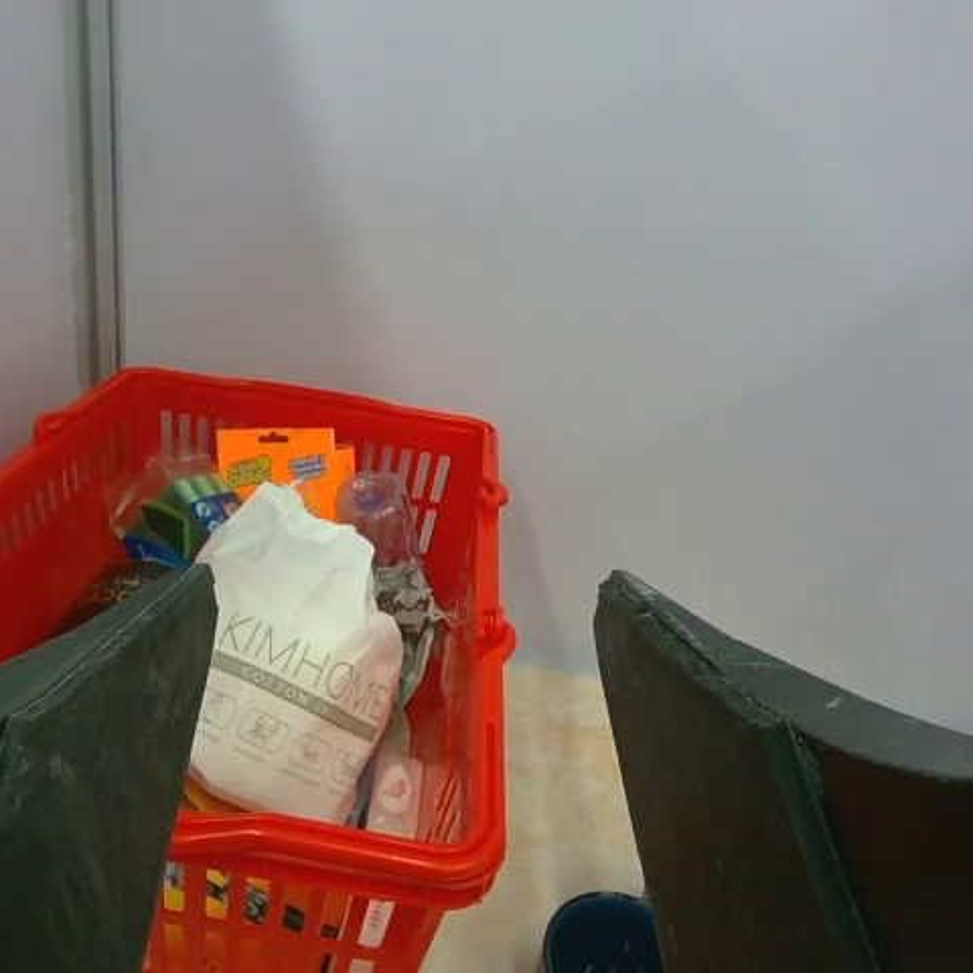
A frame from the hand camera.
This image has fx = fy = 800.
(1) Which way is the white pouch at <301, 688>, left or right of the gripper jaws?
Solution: Looks like left.
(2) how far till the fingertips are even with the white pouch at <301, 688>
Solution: Something like 3.8 in.
